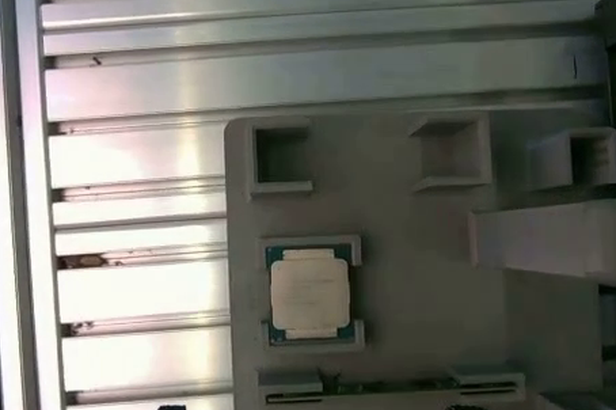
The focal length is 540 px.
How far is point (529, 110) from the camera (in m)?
0.317
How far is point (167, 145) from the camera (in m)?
0.318
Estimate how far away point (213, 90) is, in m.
0.320
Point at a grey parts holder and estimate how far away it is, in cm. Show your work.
Position in the image: (437, 312)
Endpoints: (229, 299), (595, 286)
Apparent span = √((595 - 229)² + (299 - 286)²) = 366 px
Actual span ≈ 21.6 cm
Depth = focal length · actual span / apparent span = 540 · 21.6 / 366 = 31.9 cm
